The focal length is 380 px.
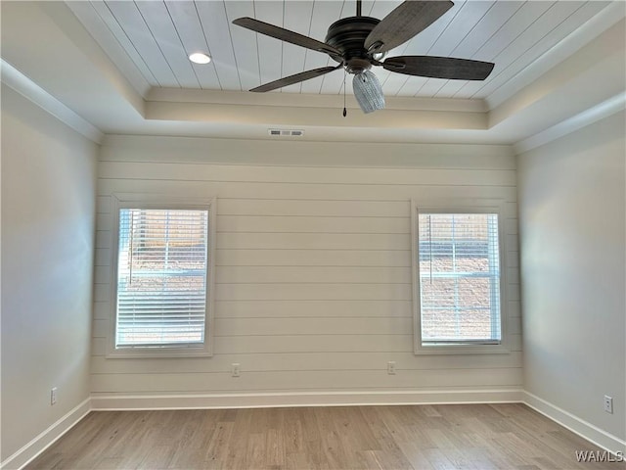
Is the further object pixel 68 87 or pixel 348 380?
pixel 348 380

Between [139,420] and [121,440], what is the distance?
378 millimetres

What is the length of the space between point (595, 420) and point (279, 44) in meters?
3.90

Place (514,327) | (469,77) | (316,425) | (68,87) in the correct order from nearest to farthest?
(469,77), (68,87), (316,425), (514,327)

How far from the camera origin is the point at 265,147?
13.3 ft

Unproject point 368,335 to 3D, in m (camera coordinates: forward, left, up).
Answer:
(4.03, -0.58, -1.06)

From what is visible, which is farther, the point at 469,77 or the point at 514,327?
the point at 514,327

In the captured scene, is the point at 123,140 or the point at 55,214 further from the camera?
the point at 123,140

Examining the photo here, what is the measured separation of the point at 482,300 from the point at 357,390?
1.66 m

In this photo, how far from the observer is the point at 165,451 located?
2.99 m

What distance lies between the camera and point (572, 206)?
3438 mm

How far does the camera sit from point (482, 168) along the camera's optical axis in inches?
167

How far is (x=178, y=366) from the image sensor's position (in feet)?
12.6

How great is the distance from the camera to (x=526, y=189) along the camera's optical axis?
409 cm

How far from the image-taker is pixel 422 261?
13.5ft

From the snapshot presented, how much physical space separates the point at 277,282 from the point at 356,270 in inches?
33.6

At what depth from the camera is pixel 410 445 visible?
3.11m

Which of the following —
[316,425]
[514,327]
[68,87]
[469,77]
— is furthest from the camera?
[514,327]

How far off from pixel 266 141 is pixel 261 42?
56.8 inches

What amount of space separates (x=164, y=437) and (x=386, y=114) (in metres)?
3.53

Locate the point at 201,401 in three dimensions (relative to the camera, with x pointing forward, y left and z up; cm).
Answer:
(383, 113, -168)

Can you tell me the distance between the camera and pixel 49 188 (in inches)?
121

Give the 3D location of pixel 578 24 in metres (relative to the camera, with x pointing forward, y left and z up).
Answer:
(2.40, -1.67, 1.32)
